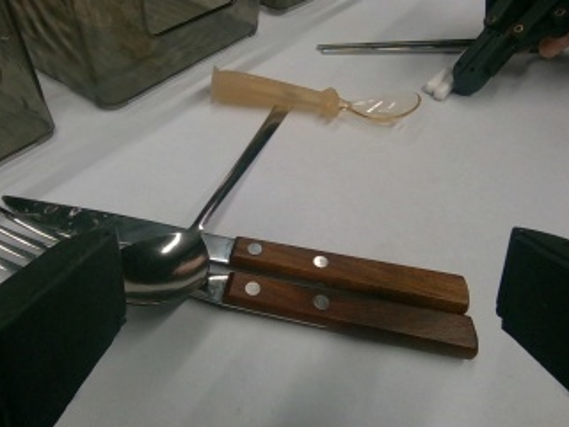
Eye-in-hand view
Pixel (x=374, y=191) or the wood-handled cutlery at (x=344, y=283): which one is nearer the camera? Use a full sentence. Between pixel (x=374, y=191) and the wood-handled cutlery at (x=344, y=283), the one closer to the camera is the wood-handled cutlery at (x=344, y=283).
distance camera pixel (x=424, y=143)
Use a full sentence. The camera sees pixel (x=424, y=143) at a depth of 241 millimetres.
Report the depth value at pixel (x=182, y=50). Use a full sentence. From the lens, pixel (x=182, y=50) is about 240 millimetres away.
